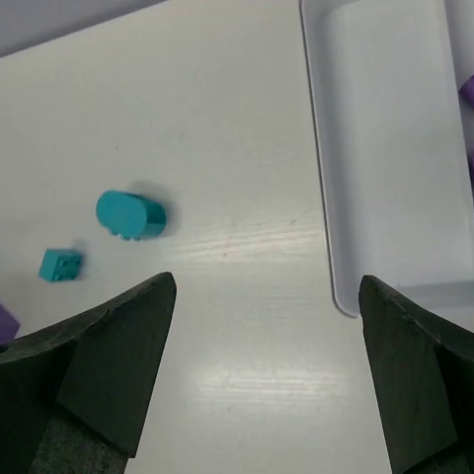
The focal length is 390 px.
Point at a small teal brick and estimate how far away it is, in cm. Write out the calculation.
Pixel: (61, 264)
Opposite edges: (60, 249), (60, 280)
Apparent size = 280 - 249 = 31 px
Physical size ≈ 3.4 cm
Distance from the camera = focal length · physical size / apparent size = 390 · 3.4 / 31 = 42.8 cm
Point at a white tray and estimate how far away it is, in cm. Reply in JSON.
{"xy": [391, 61], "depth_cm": 31.9}
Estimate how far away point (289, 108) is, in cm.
35.1
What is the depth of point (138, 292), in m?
0.120
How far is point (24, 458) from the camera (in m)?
0.068
